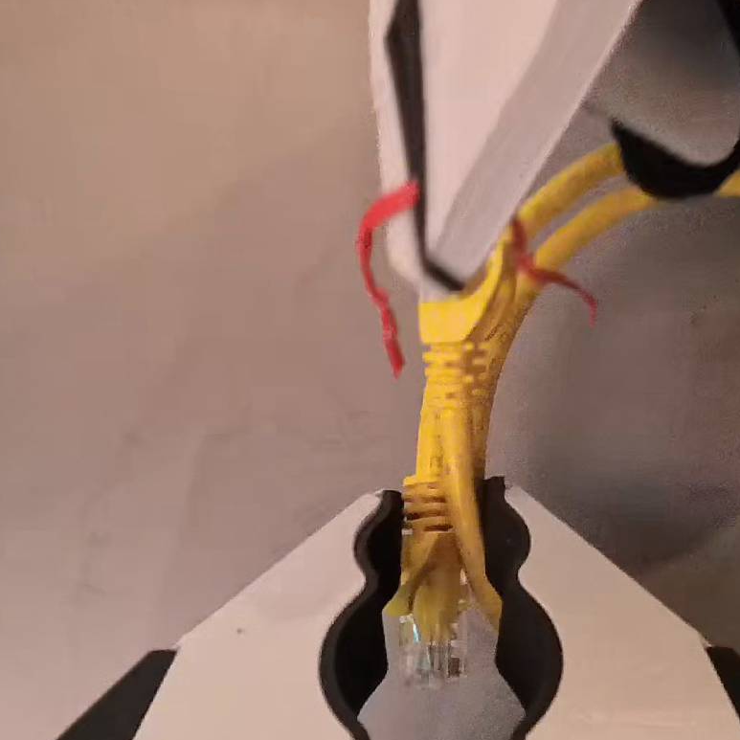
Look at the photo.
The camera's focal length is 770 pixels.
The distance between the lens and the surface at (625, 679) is 8.1 cm.
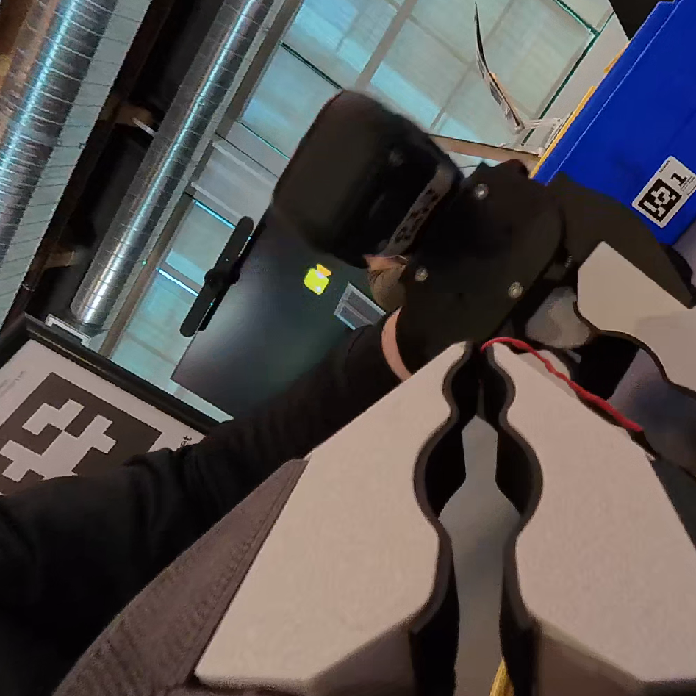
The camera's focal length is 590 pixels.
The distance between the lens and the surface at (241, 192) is 525.2 cm.
